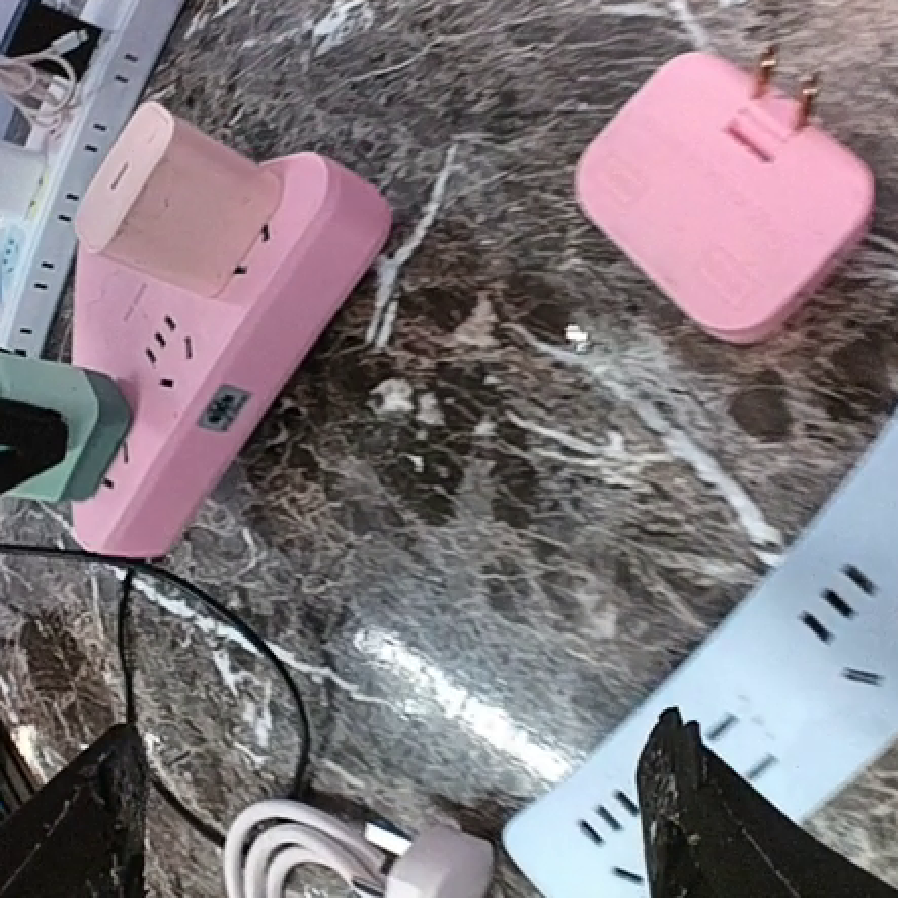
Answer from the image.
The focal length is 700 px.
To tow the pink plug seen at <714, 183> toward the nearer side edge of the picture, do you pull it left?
no
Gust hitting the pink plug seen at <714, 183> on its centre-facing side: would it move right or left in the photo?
right
